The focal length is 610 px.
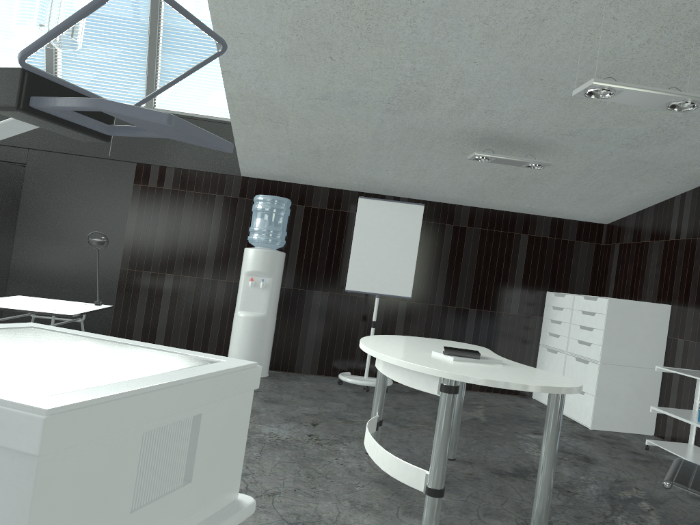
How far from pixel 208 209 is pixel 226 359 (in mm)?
5359

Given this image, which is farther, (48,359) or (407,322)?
(407,322)

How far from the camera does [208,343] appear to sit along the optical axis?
6282mm

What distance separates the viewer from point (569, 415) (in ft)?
18.8

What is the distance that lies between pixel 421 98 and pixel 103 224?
12.2 feet

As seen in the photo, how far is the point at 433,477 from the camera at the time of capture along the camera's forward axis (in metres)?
2.68

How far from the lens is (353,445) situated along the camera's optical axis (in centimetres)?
398

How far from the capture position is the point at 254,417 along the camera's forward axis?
4.39 m

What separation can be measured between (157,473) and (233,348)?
511cm

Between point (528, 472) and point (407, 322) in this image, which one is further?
point (407, 322)

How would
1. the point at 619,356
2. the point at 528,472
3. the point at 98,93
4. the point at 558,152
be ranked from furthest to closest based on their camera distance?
the point at 619,356 → the point at 558,152 → the point at 528,472 → the point at 98,93

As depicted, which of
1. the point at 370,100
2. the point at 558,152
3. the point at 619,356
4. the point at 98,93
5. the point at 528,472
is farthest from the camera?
the point at 619,356

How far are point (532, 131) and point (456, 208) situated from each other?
2.10 m

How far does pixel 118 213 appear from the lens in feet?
20.4

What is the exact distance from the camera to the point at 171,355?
1.10 metres

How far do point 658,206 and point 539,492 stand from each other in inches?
157

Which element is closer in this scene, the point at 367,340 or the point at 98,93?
the point at 98,93

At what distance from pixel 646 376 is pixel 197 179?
4.68m

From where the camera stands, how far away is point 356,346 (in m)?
6.43

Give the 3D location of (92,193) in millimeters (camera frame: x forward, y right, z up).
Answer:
(6194, -2630, 709)

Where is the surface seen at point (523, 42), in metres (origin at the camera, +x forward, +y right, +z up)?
(3.36, 0.96, 1.22)

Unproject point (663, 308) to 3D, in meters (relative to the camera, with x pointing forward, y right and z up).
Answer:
(5.36, 2.77, -0.41)

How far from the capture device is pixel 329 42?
358 centimetres
